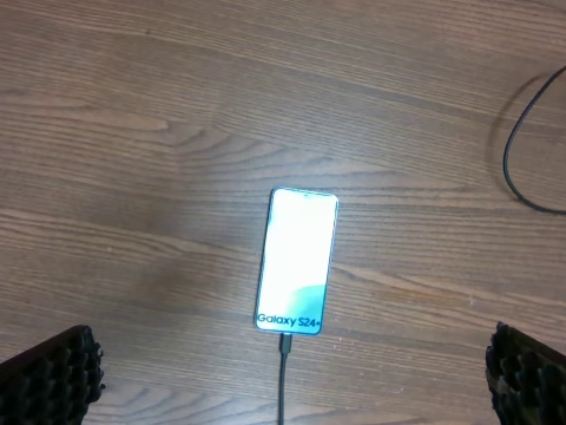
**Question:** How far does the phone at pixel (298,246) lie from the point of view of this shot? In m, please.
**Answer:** 0.43 m, roughly.

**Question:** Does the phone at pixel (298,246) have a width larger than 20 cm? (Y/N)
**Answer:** N

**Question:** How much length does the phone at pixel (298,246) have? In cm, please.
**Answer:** About 16 cm.

